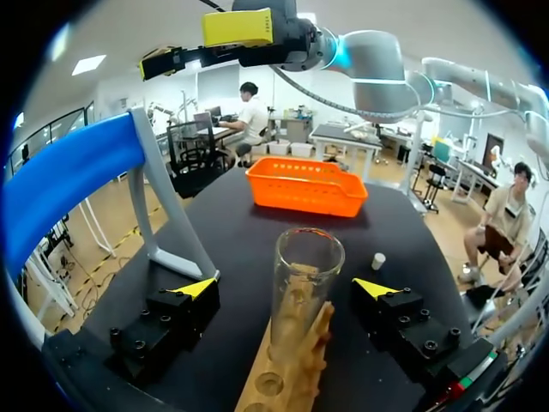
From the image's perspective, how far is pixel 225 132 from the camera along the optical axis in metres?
1.917

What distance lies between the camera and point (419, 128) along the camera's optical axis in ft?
5.141

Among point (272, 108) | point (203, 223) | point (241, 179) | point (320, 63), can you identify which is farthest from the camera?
point (272, 108)

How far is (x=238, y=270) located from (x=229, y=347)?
0.443 feet

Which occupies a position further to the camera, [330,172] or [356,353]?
[330,172]

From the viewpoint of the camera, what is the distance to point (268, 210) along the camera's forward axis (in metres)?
0.449

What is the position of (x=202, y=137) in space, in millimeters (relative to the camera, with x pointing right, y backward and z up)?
(-757, -1494, 724)

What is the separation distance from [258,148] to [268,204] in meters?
3.514

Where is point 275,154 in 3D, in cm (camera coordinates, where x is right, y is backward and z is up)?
(-14.6, -356.8, 120.9)

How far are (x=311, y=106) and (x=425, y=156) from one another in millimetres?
3446

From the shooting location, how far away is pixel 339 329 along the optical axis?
0.681 feet

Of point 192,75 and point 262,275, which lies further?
point 192,75

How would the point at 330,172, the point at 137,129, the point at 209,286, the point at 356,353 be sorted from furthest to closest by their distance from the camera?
the point at 330,172 > the point at 356,353 > the point at 137,129 > the point at 209,286

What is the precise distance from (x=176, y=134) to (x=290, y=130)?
8.785 ft

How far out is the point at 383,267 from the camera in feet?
0.979

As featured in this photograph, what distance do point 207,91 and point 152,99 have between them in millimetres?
1999

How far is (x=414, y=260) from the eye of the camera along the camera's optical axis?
30.6 cm

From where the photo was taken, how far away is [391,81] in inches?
7.64

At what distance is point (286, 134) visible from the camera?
3.592 meters

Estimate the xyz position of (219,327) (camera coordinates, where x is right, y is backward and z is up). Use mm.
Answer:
(-88, -205, -156)

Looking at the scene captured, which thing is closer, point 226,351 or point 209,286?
point 209,286

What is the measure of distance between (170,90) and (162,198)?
5976 millimetres

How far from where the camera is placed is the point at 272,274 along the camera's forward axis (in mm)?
291
